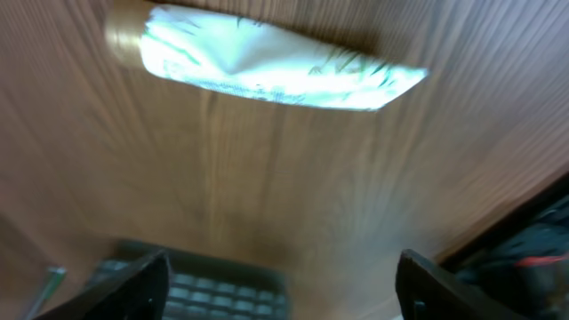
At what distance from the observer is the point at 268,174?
13.41 inches

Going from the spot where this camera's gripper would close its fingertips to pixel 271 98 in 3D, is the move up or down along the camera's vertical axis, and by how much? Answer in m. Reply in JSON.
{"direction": "up", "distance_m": 0.078}

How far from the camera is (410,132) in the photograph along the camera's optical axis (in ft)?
0.889

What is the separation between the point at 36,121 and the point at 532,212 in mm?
568

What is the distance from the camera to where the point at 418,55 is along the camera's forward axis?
0.219 metres

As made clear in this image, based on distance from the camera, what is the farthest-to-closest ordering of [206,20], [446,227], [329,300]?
[329,300]
[446,227]
[206,20]

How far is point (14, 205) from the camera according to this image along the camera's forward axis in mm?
479

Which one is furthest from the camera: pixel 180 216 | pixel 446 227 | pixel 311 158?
pixel 180 216

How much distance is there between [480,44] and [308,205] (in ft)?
0.807

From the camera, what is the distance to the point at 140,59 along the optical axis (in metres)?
0.210

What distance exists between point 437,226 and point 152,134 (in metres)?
0.368

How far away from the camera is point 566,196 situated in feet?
0.950

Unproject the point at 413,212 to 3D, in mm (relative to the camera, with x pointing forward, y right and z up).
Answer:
(357, 164, -66)

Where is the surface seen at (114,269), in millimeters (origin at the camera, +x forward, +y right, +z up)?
(484, -284, -188)

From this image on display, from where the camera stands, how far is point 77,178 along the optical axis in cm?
39.8

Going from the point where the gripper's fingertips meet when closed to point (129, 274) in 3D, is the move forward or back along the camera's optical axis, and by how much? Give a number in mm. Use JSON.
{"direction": "back", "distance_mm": 22}

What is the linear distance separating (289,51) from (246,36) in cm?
3.3

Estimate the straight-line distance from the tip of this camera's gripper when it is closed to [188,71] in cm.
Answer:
16.1

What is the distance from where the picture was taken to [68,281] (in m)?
0.744

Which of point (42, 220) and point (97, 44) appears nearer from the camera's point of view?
point (97, 44)

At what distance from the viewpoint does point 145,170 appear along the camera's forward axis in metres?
0.365

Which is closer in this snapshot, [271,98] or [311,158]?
[271,98]

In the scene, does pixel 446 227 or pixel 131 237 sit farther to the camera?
pixel 131 237

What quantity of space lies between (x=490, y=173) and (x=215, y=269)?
1.455 feet

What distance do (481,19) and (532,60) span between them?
0.055 metres

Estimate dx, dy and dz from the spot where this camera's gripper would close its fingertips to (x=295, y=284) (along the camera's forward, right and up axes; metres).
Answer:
(0.471, 0.027, -0.213)

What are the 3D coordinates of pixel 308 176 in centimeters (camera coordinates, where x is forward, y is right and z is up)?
(33.4, 3.1, -2.0)
